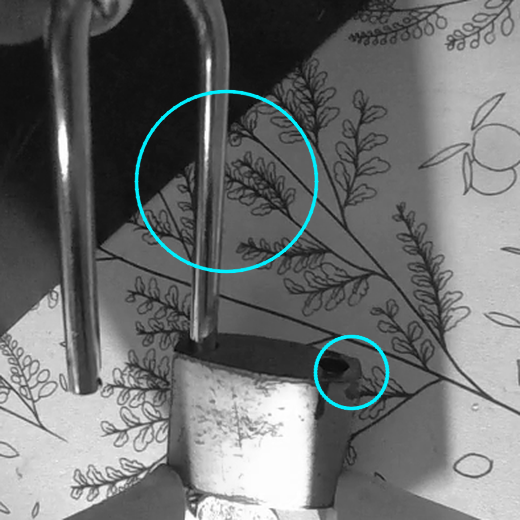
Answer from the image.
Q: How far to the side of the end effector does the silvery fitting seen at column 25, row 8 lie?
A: 28 millimeters to the left.
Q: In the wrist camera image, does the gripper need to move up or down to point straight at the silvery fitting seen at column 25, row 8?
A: Up.
